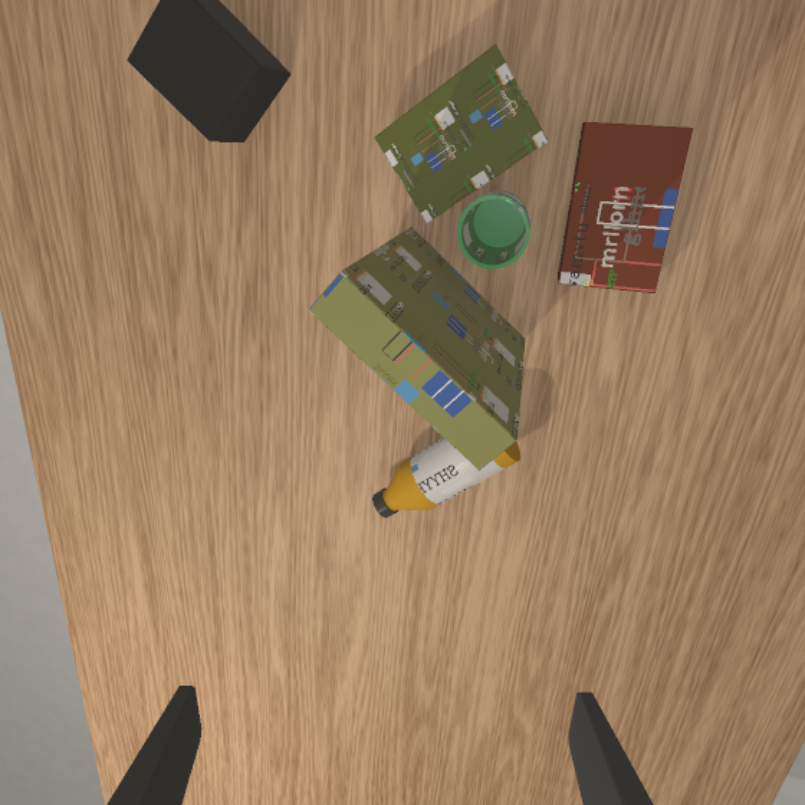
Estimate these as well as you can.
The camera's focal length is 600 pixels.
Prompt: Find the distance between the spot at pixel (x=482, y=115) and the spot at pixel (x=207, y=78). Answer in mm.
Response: ~225 mm.

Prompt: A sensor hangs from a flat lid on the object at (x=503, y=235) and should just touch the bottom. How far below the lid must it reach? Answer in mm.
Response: ~75 mm.

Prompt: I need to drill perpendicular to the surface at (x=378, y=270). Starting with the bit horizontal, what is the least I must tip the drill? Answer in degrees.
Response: ~0 degrees.

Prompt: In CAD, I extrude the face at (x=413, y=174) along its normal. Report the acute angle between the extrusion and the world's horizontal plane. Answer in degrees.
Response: ~90 degrees.

